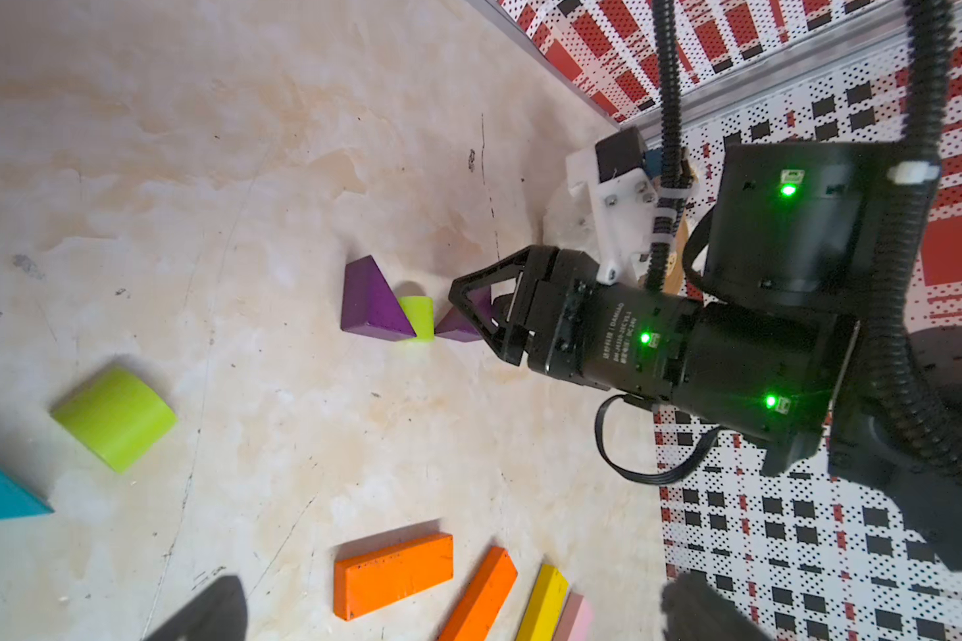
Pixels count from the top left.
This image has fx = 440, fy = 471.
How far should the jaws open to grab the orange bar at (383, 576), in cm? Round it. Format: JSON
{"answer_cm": 3}

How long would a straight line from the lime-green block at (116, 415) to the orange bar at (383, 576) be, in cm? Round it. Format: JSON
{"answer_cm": 17}

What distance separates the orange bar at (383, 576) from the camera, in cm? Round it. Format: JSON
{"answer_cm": 28}

